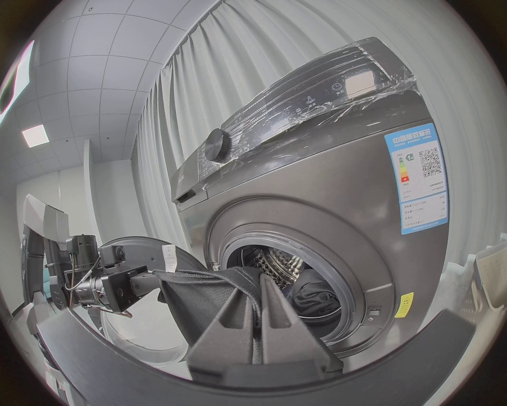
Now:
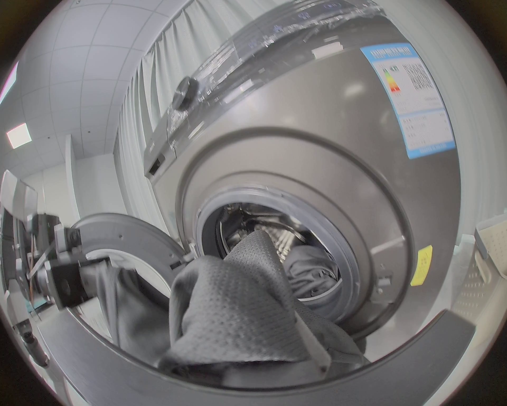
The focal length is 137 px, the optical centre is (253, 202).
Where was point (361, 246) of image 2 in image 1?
[357, 287]
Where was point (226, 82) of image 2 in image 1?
[259, 149]
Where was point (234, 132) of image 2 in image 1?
[263, 193]
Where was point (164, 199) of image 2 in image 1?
[191, 226]
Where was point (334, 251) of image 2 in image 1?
[335, 288]
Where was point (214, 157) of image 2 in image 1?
[244, 207]
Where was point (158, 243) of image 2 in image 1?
[187, 266]
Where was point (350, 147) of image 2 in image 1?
[354, 222]
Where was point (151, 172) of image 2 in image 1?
[179, 200]
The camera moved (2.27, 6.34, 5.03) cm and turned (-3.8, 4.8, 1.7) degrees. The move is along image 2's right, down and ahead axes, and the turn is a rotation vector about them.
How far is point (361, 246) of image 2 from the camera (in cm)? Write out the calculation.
Same point in image 1: (357, 287)
Lens distortion: too large to triangulate
Depth by eye ≈ 13.3 cm
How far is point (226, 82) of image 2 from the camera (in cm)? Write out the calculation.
Same point in image 1: (259, 149)
Lens distortion: too large to triangulate
Depth by eye ≈ 14.1 cm
